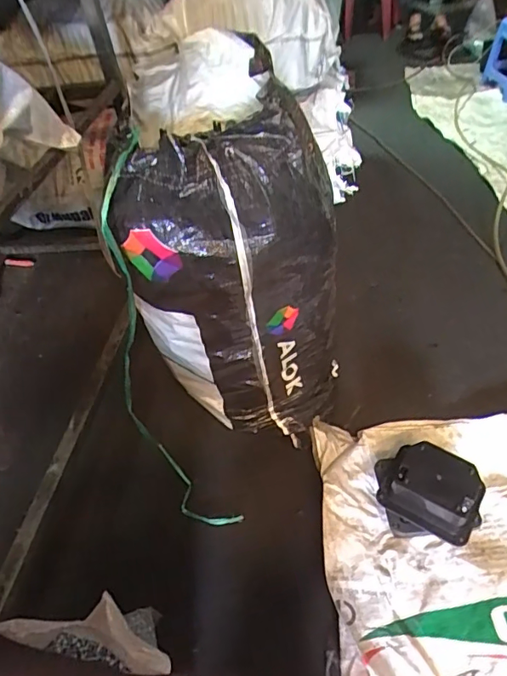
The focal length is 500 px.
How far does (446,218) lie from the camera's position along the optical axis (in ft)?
4.43

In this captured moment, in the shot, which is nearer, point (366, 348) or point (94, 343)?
point (366, 348)

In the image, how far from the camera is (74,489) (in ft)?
3.07

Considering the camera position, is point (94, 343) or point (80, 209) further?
point (80, 209)

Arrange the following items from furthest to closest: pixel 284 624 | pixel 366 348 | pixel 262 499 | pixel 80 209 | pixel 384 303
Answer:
pixel 80 209 > pixel 384 303 > pixel 366 348 > pixel 262 499 > pixel 284 624

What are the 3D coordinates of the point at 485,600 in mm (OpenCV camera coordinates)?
(342, 387, 732)

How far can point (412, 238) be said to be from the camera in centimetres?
134.9

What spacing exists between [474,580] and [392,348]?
491mm

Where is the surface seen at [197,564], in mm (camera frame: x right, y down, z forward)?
(-97, 393, 865)

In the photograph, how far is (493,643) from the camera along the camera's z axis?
27.11 inches

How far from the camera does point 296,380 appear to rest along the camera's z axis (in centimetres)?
88.3

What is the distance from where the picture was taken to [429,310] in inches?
46.42

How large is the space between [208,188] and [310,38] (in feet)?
3.35

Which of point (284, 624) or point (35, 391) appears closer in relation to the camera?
point (284, 624)

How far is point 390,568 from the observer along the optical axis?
78.1 centimetres

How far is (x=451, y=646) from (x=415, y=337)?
24.08 inches

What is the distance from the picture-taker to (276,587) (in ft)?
2.65

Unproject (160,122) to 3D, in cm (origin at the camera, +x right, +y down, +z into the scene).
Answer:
(-17.2, -39.9, 91.8)

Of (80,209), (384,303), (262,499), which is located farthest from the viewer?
(80,209)

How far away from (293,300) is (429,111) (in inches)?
75.73

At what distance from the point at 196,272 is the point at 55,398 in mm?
621

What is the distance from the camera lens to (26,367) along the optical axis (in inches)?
49.22

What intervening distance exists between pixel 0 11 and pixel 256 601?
7.351ft
